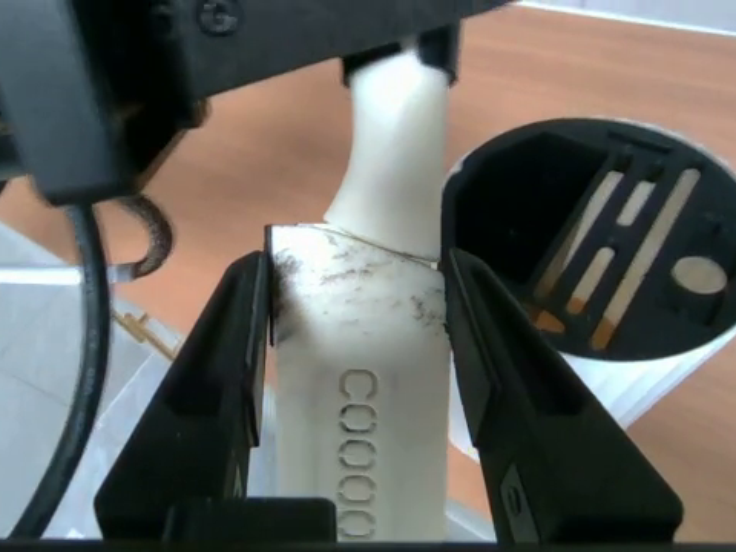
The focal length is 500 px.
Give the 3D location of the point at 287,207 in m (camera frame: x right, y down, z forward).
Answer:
(-0.096, -0.079, 0.578)

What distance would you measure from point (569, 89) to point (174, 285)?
0.52 m

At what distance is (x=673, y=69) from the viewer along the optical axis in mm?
611

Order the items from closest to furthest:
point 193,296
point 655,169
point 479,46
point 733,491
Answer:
point 655,169, point 733,491, point 193,296, point 479,46

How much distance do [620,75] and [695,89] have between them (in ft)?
0.26

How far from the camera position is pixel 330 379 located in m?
0.13

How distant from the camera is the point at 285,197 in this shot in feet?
1.93

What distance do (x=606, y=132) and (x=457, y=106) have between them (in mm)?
396

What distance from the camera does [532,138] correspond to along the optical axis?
0.843ft

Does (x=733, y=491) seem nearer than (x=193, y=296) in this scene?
Yes

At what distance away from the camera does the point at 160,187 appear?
25.01 inches

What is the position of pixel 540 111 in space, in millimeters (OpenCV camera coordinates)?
(200, -194, 610)

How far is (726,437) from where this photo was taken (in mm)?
383

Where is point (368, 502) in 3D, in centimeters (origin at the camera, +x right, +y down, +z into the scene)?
(0.0, 6.1, 13.5)

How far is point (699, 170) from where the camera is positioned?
244 millimetres

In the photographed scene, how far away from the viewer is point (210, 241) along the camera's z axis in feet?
1.86

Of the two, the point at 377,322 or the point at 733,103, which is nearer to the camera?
the point at 377,322

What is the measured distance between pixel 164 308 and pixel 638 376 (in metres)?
0.45

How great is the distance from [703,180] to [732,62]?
475 millimetres

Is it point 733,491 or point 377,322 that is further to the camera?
point 733,491

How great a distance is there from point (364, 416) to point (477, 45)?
2.278ft

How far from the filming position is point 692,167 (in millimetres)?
246

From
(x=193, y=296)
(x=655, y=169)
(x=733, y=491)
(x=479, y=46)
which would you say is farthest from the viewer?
(x=479, y=46)
